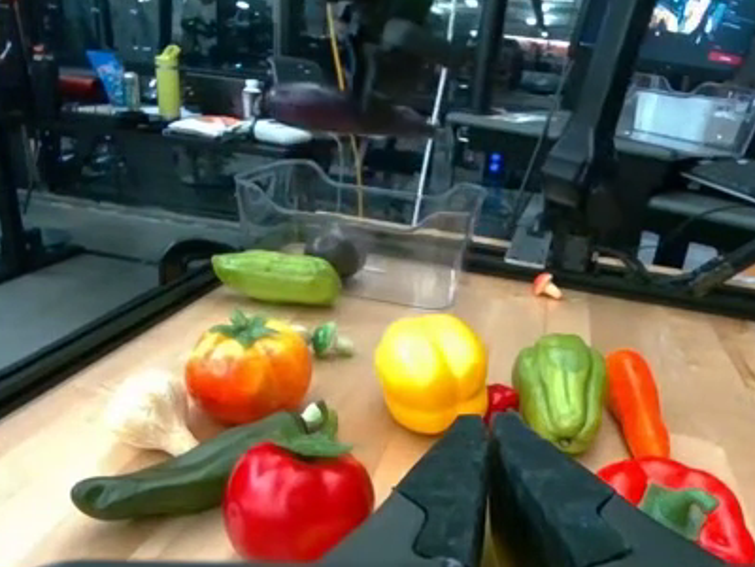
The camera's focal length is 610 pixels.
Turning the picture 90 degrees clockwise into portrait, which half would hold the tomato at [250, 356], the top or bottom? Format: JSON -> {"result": "top"}
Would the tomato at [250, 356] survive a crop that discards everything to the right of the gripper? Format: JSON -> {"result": "yes"}
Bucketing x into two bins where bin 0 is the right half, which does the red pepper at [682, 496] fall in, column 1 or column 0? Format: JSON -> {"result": "column 0"}
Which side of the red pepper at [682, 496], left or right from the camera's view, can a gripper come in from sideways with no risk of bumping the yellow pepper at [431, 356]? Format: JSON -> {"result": "right"}
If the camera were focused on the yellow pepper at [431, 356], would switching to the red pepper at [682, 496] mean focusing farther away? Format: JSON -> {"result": "no"}
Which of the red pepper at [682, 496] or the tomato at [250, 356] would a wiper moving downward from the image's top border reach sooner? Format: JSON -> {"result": "the tomato"}
